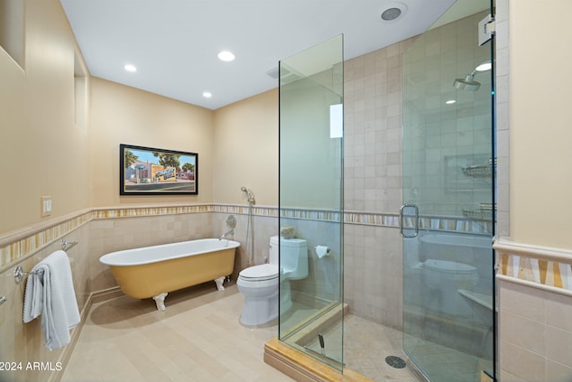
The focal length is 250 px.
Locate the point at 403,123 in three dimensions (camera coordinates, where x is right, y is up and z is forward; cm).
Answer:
(102, 59, 214)

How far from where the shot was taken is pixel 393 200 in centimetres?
232

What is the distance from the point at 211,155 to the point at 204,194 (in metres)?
0.66

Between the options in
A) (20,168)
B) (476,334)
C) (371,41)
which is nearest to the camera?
(20,168)

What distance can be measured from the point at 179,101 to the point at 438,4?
335 centimetres

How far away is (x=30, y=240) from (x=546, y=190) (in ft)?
7.69

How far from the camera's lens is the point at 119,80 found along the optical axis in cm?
308

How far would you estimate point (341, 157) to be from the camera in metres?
1.74

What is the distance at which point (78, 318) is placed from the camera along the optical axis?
1448mm

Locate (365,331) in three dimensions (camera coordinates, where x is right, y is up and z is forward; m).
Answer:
(0.74, -1.30, 2.29)

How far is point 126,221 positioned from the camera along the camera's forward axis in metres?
3.21

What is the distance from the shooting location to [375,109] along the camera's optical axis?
2.43 metres

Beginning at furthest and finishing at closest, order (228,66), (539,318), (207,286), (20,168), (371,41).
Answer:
(207,286), (228,66), (371,41), (20,168), (539,318)

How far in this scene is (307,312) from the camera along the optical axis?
203 cm

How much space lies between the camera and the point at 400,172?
228 cm

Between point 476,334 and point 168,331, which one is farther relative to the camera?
point 168,331

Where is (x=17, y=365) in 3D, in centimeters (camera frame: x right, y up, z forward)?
(-128, -83, 118)

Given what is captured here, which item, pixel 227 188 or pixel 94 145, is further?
pixel 227 188

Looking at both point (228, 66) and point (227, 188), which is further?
point (227, 188)

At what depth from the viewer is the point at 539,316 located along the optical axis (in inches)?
37.6

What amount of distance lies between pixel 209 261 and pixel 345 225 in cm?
179

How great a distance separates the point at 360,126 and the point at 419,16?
0.97 meters

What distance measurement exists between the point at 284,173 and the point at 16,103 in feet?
5.22
